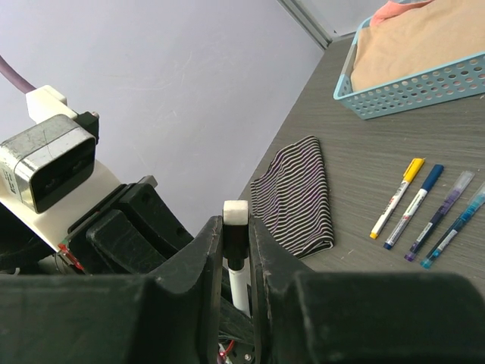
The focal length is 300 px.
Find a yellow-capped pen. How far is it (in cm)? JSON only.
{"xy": [417, 163], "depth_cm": 44.6}
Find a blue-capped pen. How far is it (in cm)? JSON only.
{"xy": [436, 171], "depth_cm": 41.8}
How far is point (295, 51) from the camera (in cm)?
86.6
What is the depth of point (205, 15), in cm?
74.1
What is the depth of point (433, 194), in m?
0.41
